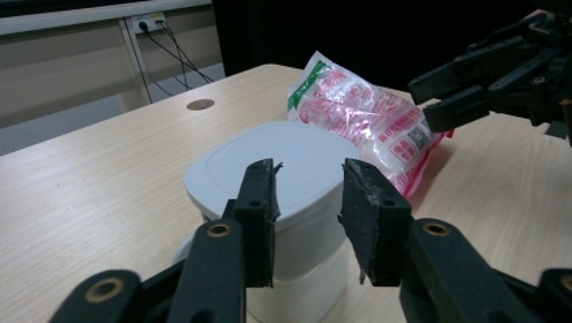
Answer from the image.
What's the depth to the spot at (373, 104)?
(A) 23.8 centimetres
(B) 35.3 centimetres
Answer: B
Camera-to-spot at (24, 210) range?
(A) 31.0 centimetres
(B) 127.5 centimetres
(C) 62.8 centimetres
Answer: A
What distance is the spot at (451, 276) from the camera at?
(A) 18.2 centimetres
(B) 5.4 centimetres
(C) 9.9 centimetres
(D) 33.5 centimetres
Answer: B
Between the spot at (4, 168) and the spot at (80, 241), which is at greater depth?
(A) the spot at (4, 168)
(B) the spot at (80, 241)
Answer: A
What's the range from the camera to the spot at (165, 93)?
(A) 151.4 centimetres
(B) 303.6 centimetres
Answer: A
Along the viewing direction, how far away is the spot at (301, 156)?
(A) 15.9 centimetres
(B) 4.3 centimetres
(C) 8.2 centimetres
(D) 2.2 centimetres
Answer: A
